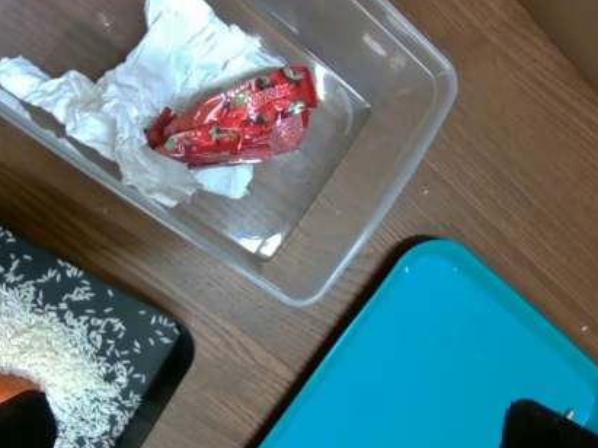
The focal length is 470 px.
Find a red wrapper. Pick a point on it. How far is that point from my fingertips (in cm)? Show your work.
Where the fingertips would meet: at (276, 417), depth ≈ 9.5 cm
Red wrapper: at (243, 127), depth ≈ 31.0 cm
Ahead = object depth - fingertip depth = 31.0 - 9.5 = 21.5 cm
Right of the fingertips ≈ -2.3 cm
Down from the fingertips ≈ -11.4 cm
Straight-line distance = √(ahead² + right² + down²) = √(21.5² + (-2.3)² + (-11.4)²) = 24.4 cm
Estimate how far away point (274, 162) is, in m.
0.38
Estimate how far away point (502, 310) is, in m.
0.44
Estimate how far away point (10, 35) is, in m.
0.32
